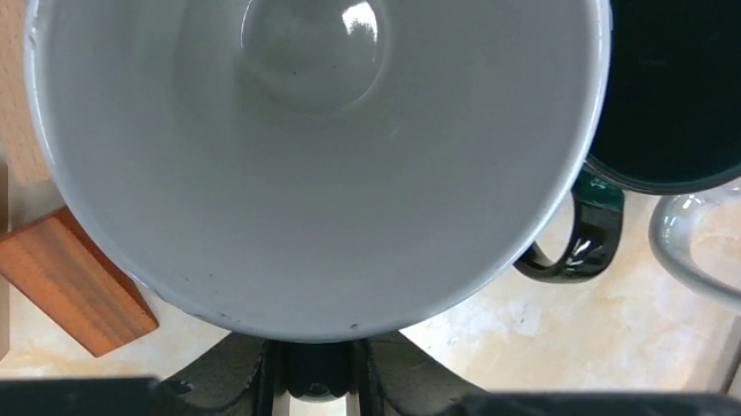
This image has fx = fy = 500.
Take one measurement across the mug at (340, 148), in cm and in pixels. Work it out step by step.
Physical size ~ 9.2 cm
Edge pixels: (43, 148), (587, 148)
Size in the image = 587 - 43 = 544 px
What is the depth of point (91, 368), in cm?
20.3
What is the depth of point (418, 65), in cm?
12.0
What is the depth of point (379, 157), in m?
0.12
